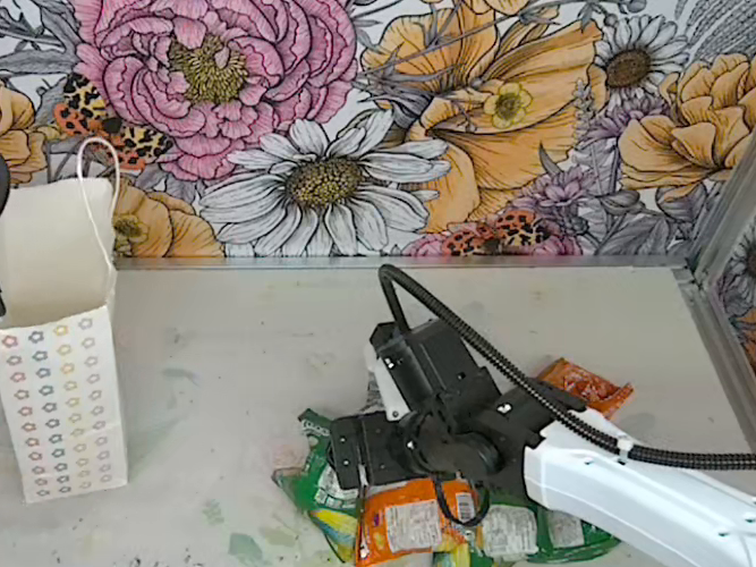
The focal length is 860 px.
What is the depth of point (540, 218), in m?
1.236
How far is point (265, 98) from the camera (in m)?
1.073
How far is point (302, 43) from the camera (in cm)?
101.7
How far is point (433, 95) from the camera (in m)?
1.071
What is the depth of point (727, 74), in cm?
105.1
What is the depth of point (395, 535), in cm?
91.9
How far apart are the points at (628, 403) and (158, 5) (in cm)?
70.8
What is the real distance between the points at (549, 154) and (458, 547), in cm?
54.8
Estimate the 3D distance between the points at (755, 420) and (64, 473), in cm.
86.5
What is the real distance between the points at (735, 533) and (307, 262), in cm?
84.8
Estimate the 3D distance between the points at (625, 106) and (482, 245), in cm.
27.3
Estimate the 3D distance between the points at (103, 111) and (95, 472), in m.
0.458
